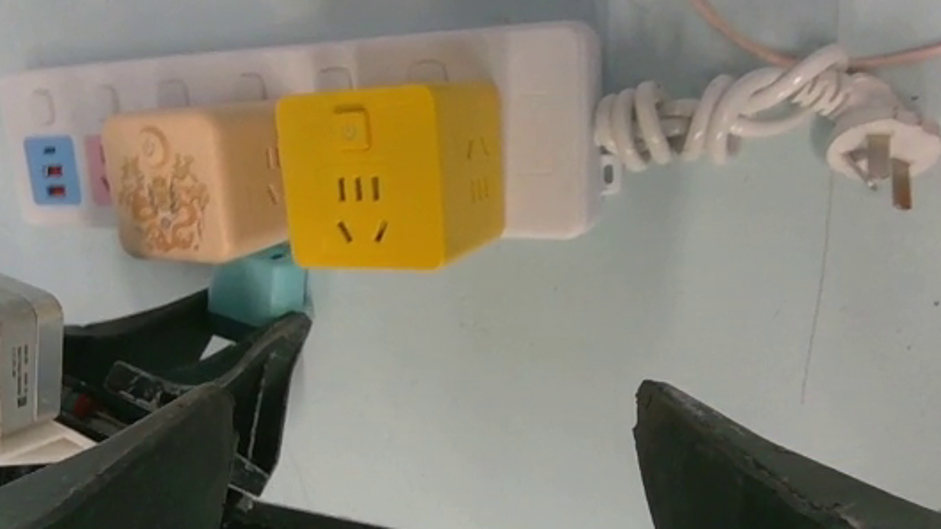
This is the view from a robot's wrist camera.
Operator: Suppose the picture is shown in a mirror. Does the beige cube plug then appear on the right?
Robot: Yes
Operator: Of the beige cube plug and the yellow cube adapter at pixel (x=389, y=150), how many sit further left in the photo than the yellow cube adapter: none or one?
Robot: One
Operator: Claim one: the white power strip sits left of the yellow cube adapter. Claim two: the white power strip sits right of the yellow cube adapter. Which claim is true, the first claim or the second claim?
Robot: The second claim
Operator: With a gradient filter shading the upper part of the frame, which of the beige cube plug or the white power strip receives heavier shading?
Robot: The white power strip
